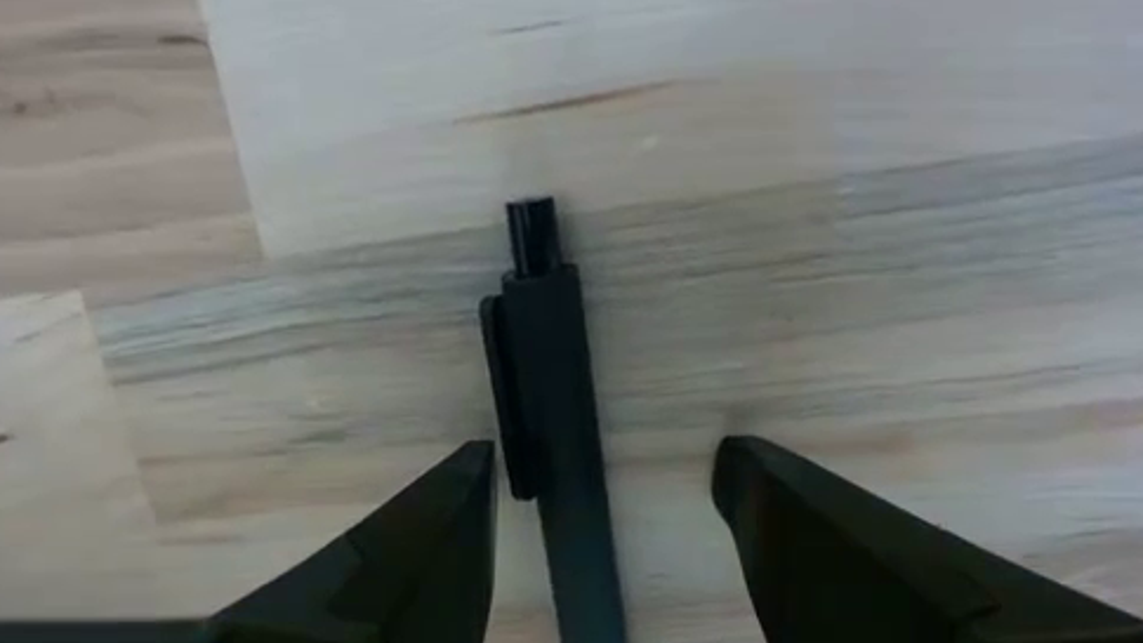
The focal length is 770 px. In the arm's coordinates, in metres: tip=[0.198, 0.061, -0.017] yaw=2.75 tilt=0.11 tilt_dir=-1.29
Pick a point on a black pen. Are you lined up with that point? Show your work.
Black pen: at (536, 316)
Going straight down, the gripper lands at: (610, 471)
Error right in the picture: about -0.010 m
Error up in the picture: about 0.024 m
Picture right, in the arm's axes = (cos(yaw), sin(yaw)) = (cos(2.75), sin(2.75)) = (-0.924, 0.382)
Picture up, in the arm's axes = (-sin(yaw), cos(yaw)) = (-0.382, -0.924)
Move = error right * picture right + error up * picture up = -0.010 * (-0.924, 0.382) + 0.024 * (-0.382, -0.924) = (0.000, -0.026) m
Target = tip + move = (0.198, 0.061) + (0.000, -0.026) = (0.198, 0.035) m
Distance to move = sqrt(0.000^2 + (-0.026)^2) = 0.026 m
Lined up (within 0.02 m)? 0.026 >= 0.02, so no
